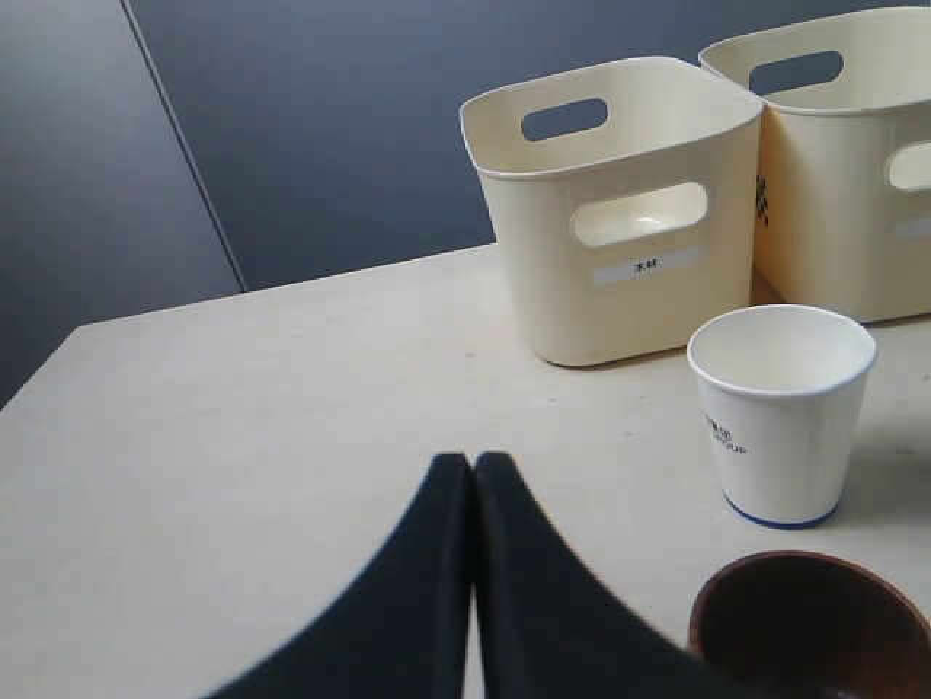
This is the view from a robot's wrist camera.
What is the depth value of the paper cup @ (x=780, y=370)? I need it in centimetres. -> 37.5
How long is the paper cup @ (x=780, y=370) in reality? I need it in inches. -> 4.3
